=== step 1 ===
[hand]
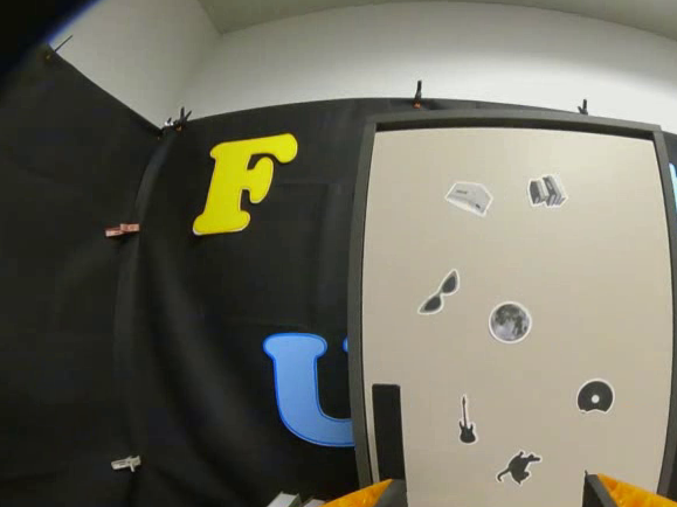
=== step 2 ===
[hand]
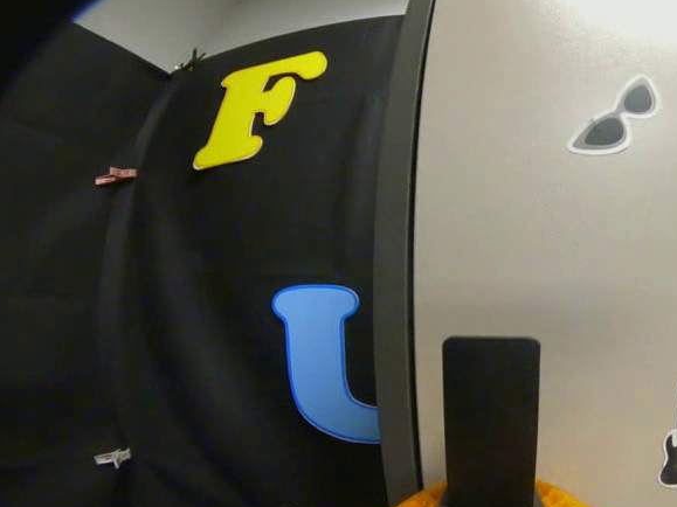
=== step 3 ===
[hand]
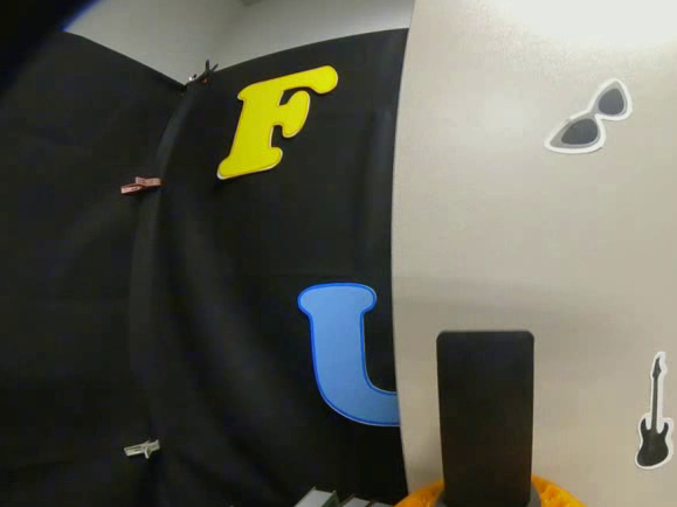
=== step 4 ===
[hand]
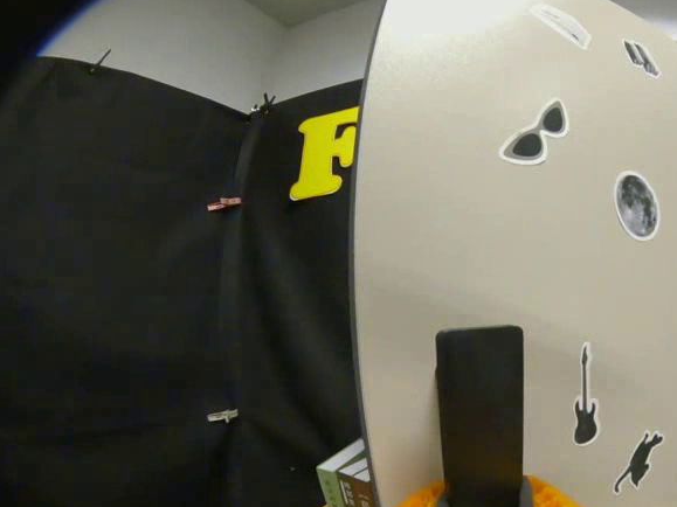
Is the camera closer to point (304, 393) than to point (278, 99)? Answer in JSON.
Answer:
{"result": true}
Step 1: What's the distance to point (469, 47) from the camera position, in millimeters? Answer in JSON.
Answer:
{"result_mm": 1096}
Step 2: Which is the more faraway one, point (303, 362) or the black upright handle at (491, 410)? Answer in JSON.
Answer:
{"result": "point (303, 362)"}
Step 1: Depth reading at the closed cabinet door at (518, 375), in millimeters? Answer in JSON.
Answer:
{"result_mm": 330}
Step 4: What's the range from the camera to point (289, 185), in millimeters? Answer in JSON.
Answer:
{"result_mm": 1155}
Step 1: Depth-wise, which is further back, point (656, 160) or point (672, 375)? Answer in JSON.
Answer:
{"result": "point (656, 160)"}
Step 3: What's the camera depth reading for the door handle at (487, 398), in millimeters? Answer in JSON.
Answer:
{"result_mm": 97}
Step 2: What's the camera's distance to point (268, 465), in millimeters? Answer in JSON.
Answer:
{"result_mm": 620}
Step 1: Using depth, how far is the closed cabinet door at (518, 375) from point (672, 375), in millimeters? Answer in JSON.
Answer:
{"result_mm": 181}
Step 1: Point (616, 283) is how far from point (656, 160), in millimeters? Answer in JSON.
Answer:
{"result_mm": 194}
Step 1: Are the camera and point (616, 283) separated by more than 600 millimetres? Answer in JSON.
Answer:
{"result": false}
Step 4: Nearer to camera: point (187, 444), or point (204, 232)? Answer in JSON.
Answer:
{"result": "point (187, 444)"}
